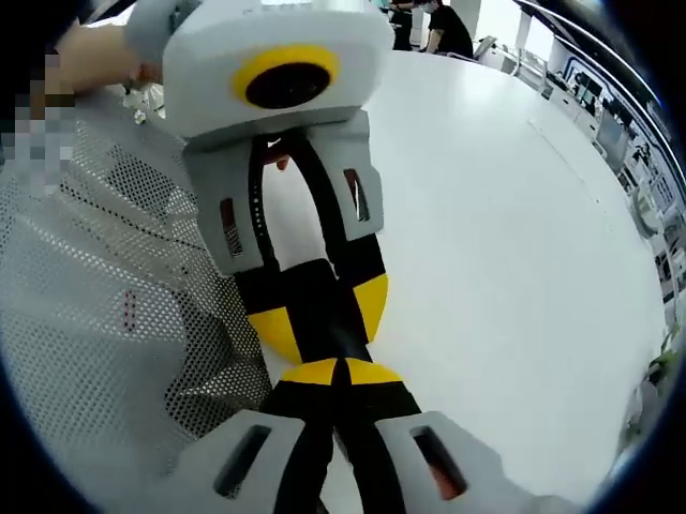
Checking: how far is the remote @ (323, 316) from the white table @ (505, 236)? 18.5 centimetres
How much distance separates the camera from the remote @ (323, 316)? 12.9 centimetres
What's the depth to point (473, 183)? 20.5 centimetres
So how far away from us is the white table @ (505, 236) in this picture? 17.8 centimetres
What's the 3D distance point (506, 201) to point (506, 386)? 18.6 centimetres
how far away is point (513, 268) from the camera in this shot 16.3 centimetres
